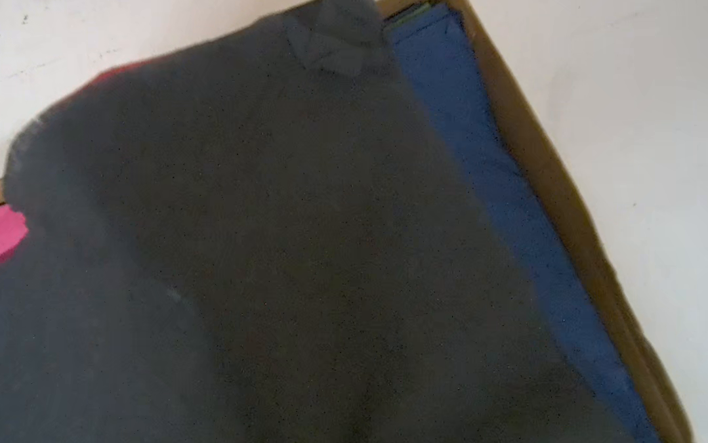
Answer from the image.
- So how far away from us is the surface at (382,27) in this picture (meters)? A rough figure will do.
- 0.14 m
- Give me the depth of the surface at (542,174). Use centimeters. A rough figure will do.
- 13 cm
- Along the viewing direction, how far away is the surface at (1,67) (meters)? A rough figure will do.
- 0.20 m
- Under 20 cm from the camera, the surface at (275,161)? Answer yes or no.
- yes
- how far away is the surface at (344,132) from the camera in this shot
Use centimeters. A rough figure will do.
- 13 cm
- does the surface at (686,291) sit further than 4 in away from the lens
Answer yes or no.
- yes
